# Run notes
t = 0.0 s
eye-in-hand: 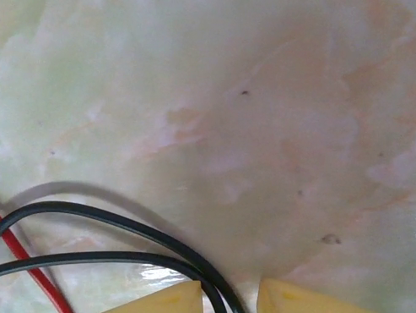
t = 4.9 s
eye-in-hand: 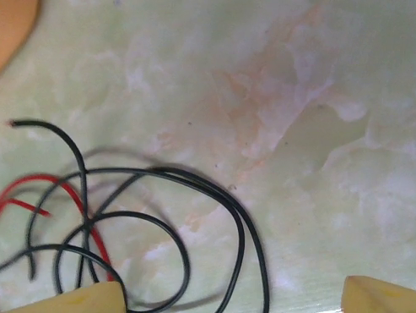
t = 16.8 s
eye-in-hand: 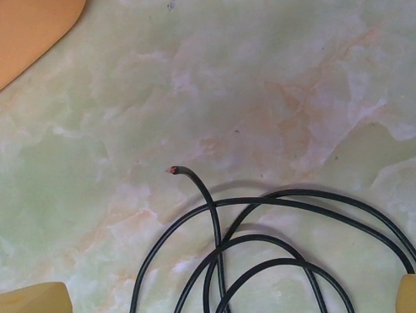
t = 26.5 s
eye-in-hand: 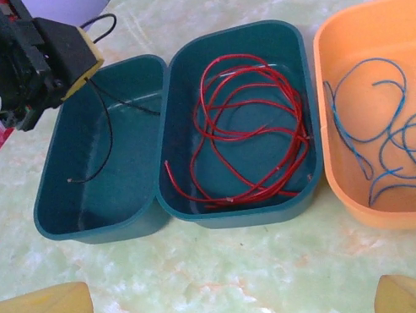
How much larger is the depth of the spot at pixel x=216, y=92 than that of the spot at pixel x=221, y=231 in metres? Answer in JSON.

{"answer_m": 0.087}

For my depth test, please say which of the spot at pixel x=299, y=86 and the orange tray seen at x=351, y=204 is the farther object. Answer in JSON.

{"answer": "spot at pixel x=299, y=86"}

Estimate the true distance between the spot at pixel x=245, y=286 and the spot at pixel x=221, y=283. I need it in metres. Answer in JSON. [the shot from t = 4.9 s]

{"answer_m": 0.013}

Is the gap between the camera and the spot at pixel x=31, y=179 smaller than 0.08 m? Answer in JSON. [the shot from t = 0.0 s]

{"answer": false}

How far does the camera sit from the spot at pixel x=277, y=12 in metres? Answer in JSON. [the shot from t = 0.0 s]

{"answer_m": 0.070}

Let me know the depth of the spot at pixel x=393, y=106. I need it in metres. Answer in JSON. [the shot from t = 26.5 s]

{"answer_m": 0.344}

